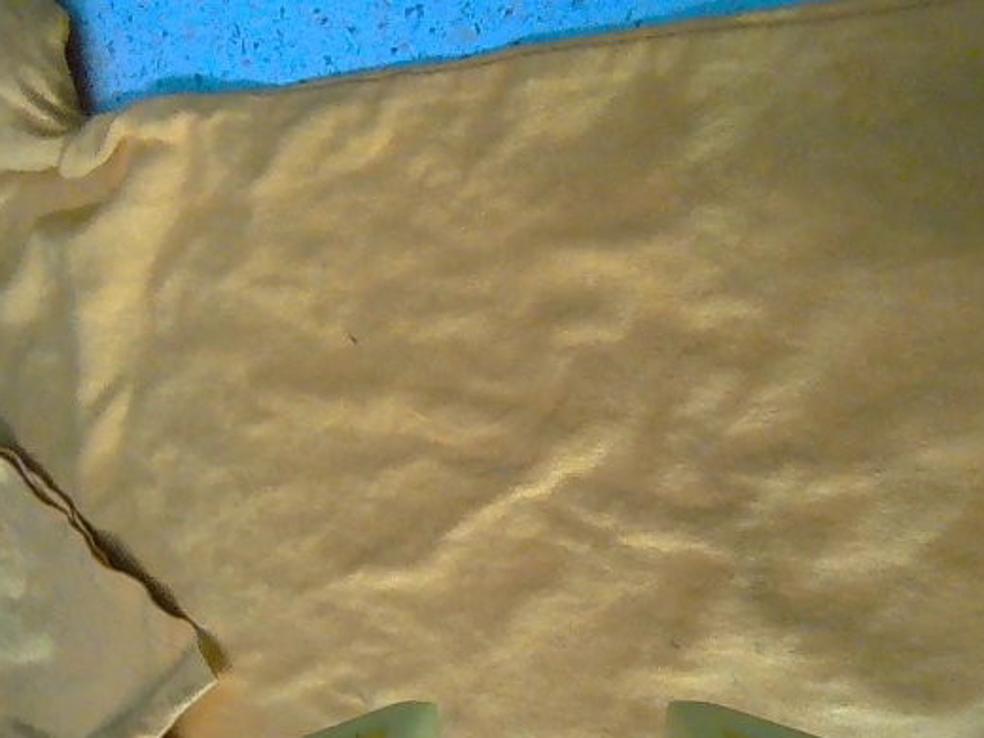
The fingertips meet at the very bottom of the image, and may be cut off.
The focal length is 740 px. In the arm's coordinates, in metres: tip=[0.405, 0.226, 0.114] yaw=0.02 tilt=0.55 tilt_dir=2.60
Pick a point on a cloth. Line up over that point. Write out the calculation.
Cloth: pixel (551, 392)
Going straight down, the gripper lands at: (739, 537)
Error right in the picture ≈ -0.049 m
Error up in the picture ≈ 0.034 m
Picture right, in the arm's axes = (cos(yaw), sin(yaw)) = (cos(0.02), sin(0.02)) = (1.000, 0.020)
Picture up, in the arm's axes = (-sin(yaw), cos(yaw)) = (-0.020, 1.000)
Move = error right * picture right + error up * picture up = -0.049 * (1.000, 0.020) + 0.034 * (-0.020, 1.000) = (-0.050, 0.033) m
New position = tip + move = (0.405, 0.226) + (-0.050, 0.033) = (0.355, 0.259) m
Distance to move = sqrt((-0.050)^2 + 0.033^2) = 0.060 m
Already lined up (within 0.02 m)? 0.060 >= 0.02, so no
